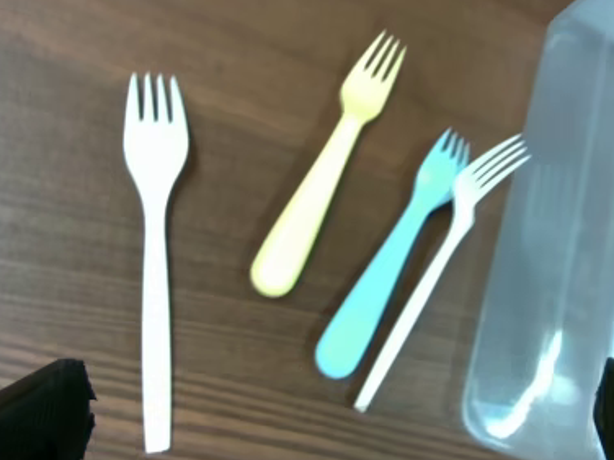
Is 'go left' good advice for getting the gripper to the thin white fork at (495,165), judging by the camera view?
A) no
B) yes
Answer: A
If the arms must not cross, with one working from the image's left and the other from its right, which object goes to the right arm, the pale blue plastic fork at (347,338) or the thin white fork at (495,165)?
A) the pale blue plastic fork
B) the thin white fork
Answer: B
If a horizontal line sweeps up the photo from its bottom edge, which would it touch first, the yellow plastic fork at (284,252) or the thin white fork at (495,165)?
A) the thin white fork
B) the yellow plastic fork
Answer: B
